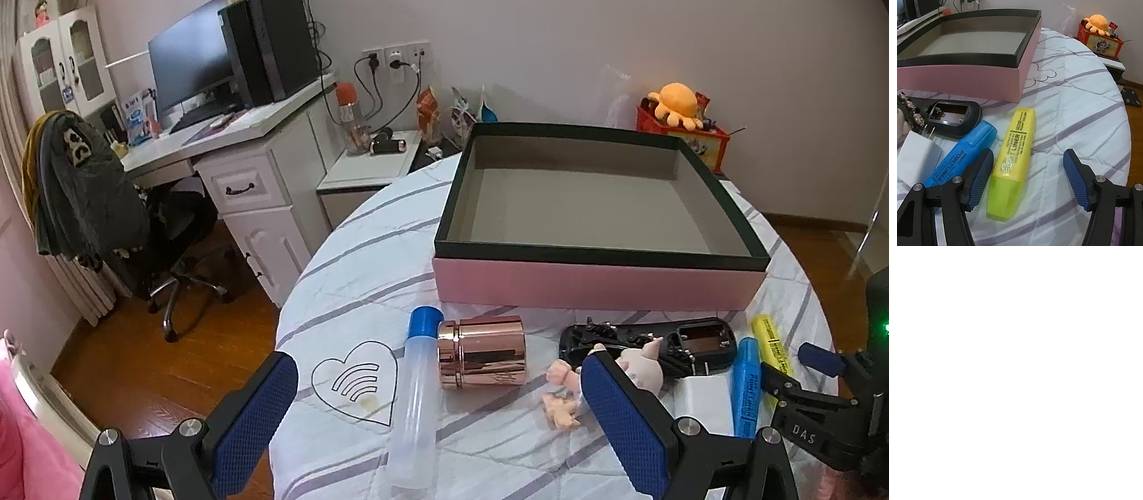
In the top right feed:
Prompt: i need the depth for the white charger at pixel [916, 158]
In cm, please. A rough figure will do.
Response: Looks like 9 cm.

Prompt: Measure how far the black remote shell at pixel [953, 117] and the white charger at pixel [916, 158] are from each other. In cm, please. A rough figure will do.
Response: My estimate is 6 cm.

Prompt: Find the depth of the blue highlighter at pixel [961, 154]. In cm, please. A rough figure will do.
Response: 11 cm, roughly.

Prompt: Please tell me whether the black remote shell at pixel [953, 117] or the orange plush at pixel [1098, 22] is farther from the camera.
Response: the orange plush

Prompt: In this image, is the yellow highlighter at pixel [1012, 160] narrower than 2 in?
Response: yes

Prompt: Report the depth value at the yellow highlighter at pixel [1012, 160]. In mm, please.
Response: Its depth is about 106 mm.

